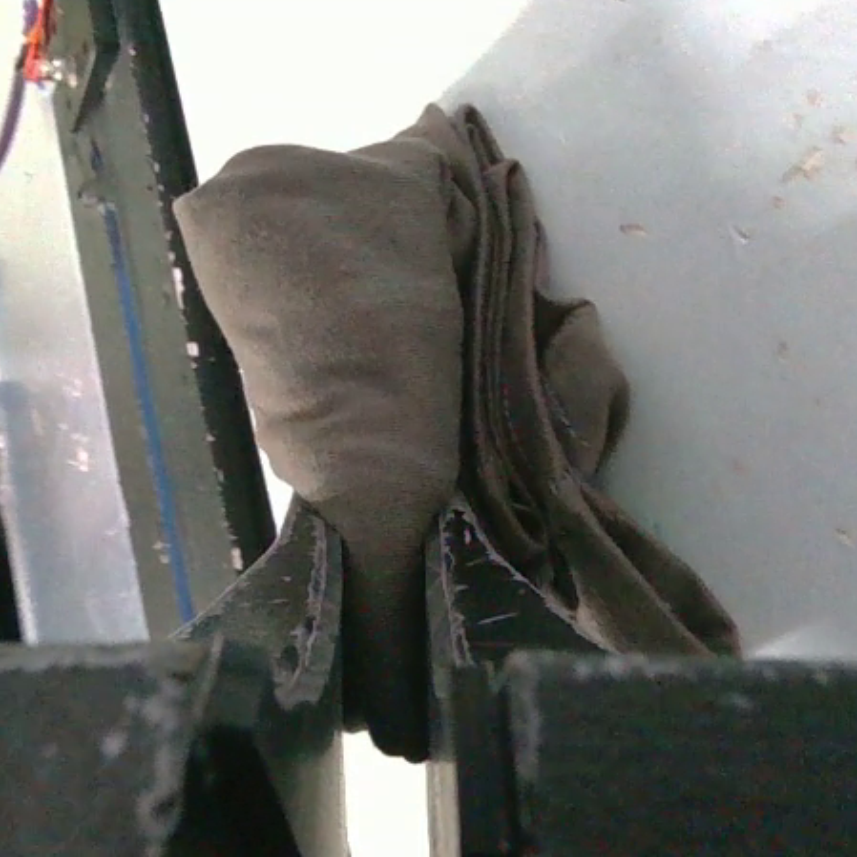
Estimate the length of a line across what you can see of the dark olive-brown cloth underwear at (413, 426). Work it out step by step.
Real span ~ 5.6 cm
Opposite edges: (278, 473), (612, 359)
Span in the image = sqrt((612 - 278)**2 + (473 - 359)**2) = 353 px
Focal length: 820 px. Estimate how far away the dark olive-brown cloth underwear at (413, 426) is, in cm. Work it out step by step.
Distance from the camera = focal length * real span / span in the image = 820 * 5.6 / 353 = 13.0 cm
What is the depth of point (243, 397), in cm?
28.9
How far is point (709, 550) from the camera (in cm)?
12.3
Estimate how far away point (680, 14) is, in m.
0.117
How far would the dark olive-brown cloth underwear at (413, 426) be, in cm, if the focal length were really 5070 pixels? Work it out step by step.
Distance from the camera = focal length * real span / span in the image = 5070 * 5.6 / 353 = 80.4 cm
